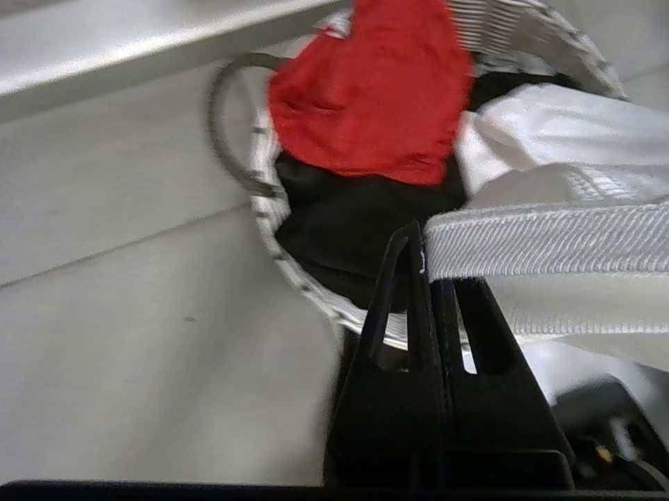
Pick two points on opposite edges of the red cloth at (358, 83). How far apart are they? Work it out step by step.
Actual span: about 18.0 cm
Endpoints: (276, 74), (466, 96)
Span in the image = sqrt((466 - 276)^2 + (96 - 74)^2) = 191 px
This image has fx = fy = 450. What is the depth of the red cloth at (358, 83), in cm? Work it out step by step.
Distance from the camera = focal length * actual span / span in the image = 450 * 18.0 / 191 = 42.4 cm
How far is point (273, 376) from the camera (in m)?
0.75
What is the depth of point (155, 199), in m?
0.74
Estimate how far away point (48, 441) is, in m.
0.71
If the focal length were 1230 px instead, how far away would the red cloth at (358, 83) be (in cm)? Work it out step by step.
Distance from the camera = focal length * actual span / span in the image = 1230 * 18.0 / 191 = 115.9 cm
